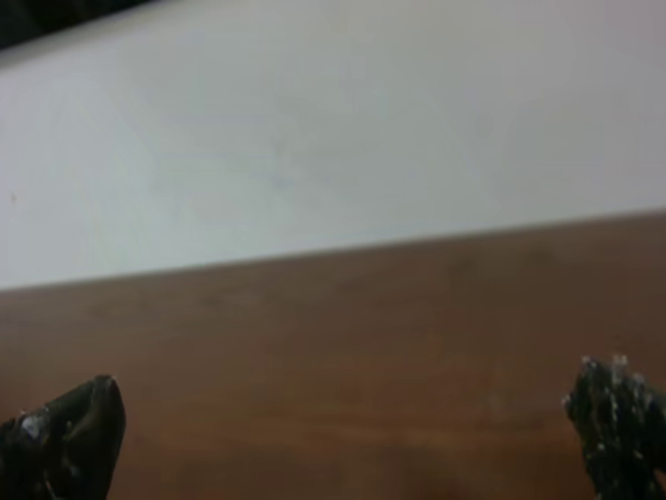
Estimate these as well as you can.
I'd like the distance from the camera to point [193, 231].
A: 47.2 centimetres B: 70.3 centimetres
B
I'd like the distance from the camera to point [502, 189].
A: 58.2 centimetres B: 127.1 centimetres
A
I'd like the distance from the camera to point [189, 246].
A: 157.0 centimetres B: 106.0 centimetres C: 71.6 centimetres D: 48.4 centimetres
C
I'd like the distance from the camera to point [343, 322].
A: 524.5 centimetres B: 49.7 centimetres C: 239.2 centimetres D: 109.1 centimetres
B
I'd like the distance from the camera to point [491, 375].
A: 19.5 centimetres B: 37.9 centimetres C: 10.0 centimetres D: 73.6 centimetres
B
